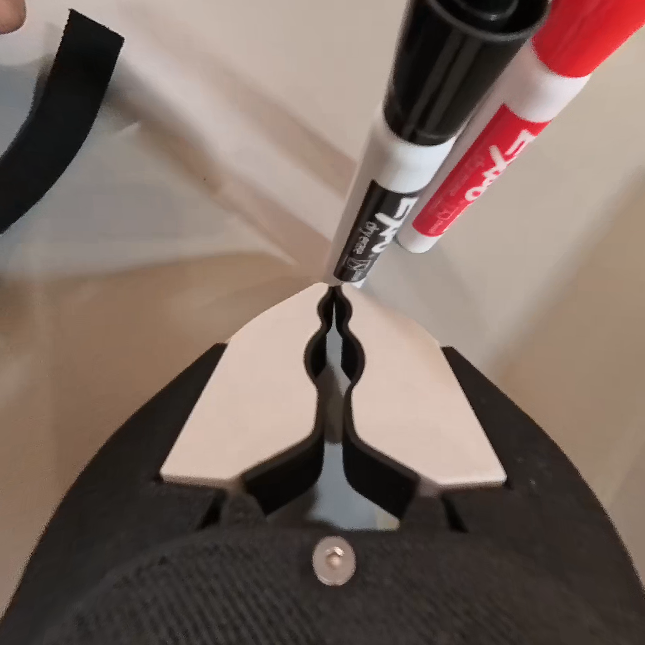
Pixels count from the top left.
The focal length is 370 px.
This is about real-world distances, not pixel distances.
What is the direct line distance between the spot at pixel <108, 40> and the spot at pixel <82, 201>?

About 2.6 in.

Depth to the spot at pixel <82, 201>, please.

6.0 in.

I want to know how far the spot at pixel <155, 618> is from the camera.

1.9 in from the camera.

